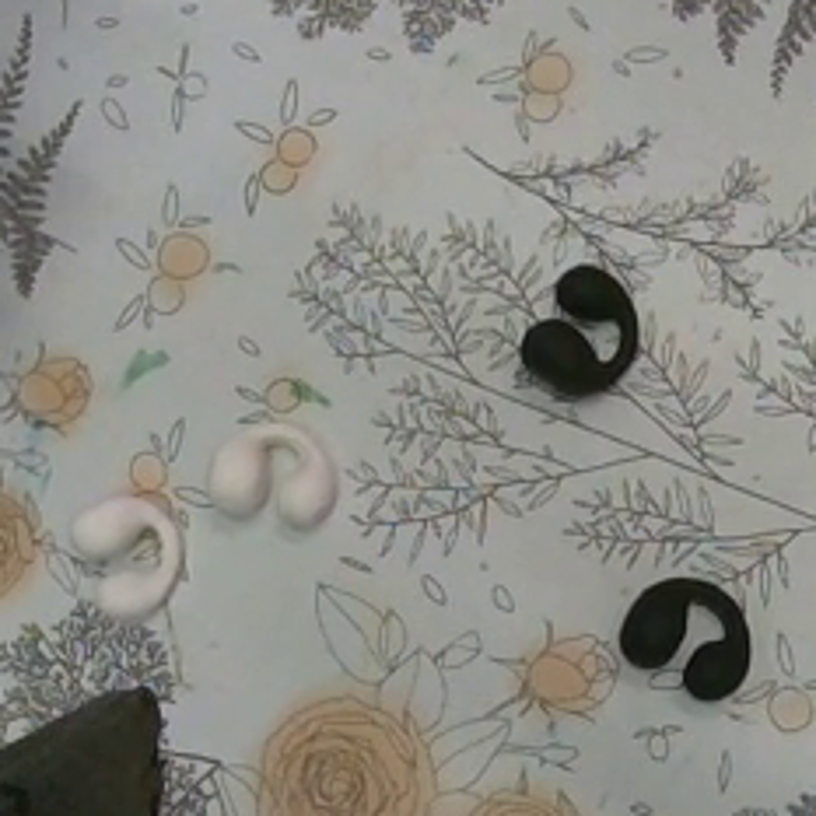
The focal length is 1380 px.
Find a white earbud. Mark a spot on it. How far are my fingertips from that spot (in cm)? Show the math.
Where the fingertips would meet: at (541, 721), depth ≈ 14.9 cm
White earbud: at (246, 460), depth ≈ 30.3 cm
Forward = object depth - fingertip depth = 30.3 - 14.9 = 15.4 cm
Right of the fingertips ≈ -6.6 cm
Down from the fingertips ≈ -3.8 cm
Straight-line distance = √(forward² + right² + down²) = √(15.4² + (-6.6)² + (-3.8)²) = 17.2 cm
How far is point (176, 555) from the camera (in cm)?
30.9
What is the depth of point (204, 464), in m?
0.315
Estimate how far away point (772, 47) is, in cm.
29.8
